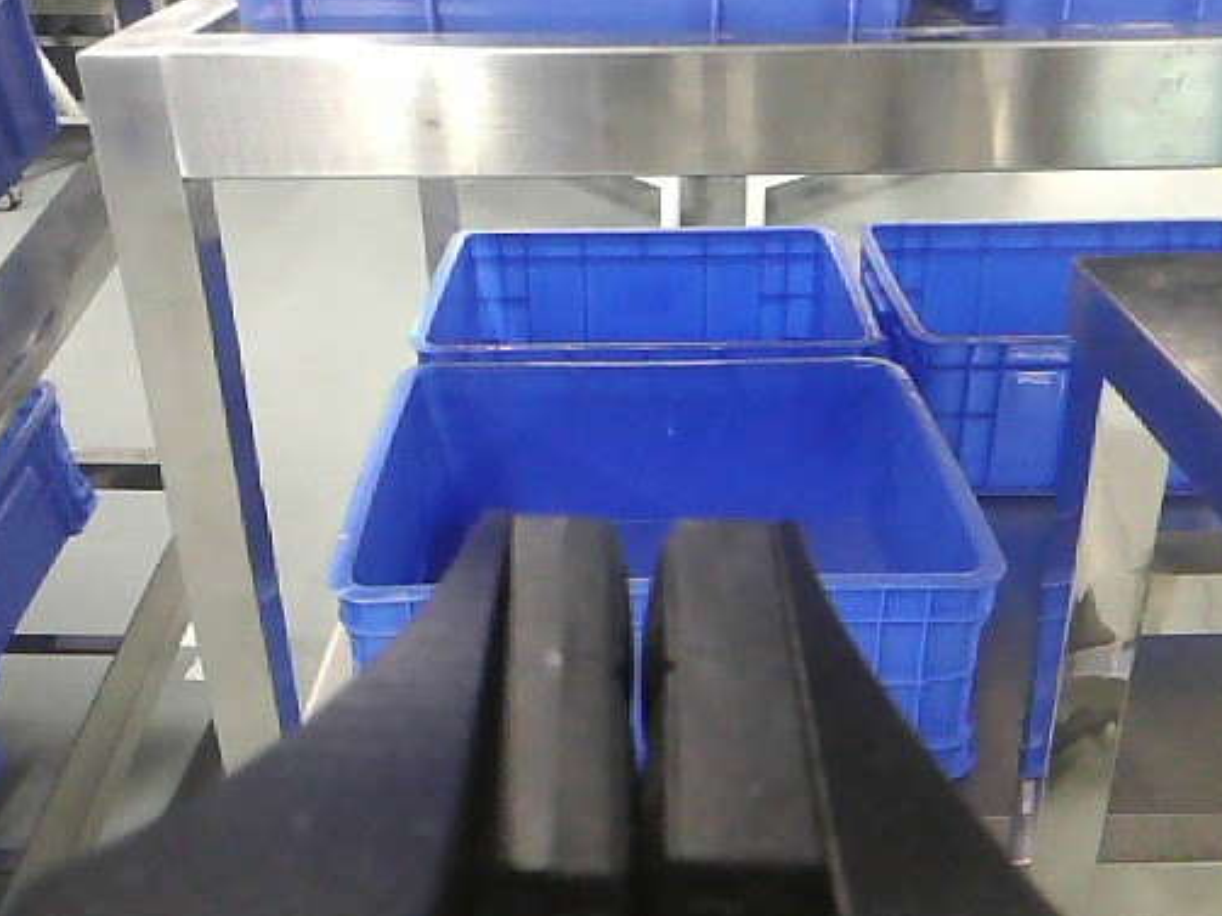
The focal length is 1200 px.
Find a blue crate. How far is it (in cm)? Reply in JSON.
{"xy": [766, 290], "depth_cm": 137.1}
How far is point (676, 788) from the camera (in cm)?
7.9
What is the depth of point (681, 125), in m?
0.550
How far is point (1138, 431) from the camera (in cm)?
59.8
